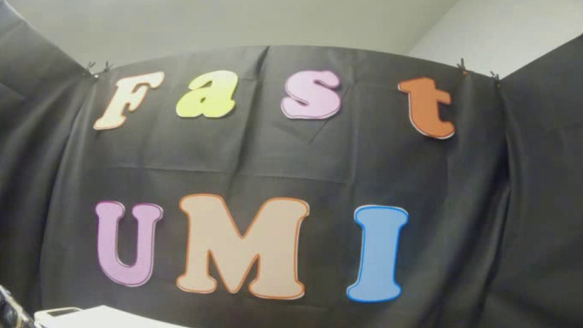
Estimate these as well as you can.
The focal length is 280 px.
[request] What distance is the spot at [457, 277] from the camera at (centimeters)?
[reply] 62.4 cm
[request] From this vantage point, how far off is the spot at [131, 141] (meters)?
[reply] 0.850 m
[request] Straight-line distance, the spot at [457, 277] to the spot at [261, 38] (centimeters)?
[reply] 210.8 cm
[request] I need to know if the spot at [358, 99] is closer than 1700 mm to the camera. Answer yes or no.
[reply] Yes
